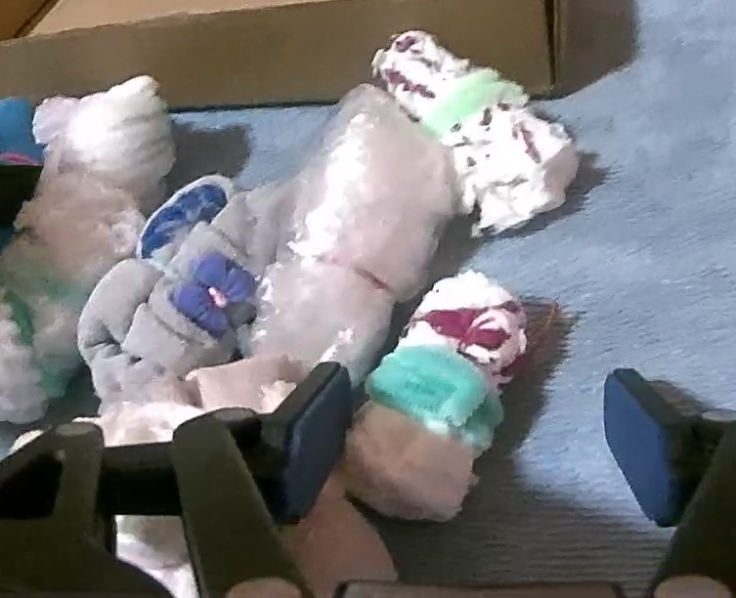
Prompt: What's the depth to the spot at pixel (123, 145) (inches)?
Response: roughly 8 inches

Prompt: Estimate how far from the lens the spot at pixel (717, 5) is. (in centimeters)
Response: roughly 23 centimeters

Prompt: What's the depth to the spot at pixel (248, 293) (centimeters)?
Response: roughly 18 centimeters

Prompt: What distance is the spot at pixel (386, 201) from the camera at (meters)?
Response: roughly 0.18 meters

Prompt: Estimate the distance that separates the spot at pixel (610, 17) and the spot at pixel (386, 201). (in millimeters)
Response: roughly 132 millimeters

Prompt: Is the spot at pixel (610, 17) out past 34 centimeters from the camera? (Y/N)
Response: N

